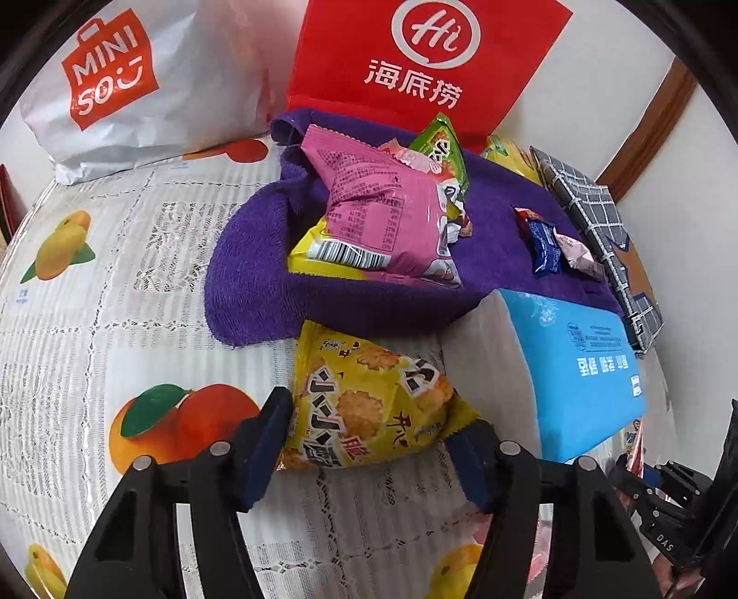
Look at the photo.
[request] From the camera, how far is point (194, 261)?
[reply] approx. 142 millimetres
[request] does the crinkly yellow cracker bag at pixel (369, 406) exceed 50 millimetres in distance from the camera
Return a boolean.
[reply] true
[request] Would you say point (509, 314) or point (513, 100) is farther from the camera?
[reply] point (513, 100)
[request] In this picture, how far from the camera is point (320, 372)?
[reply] approx. 110 millimetres
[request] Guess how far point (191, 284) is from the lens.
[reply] approx. 135 millimetres
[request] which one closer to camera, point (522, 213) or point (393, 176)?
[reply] point (393, 176)
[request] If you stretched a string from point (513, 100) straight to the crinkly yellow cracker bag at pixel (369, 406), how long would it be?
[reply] approx. 326 millimetres
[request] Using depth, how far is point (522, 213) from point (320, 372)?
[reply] approx. 272 millimetres
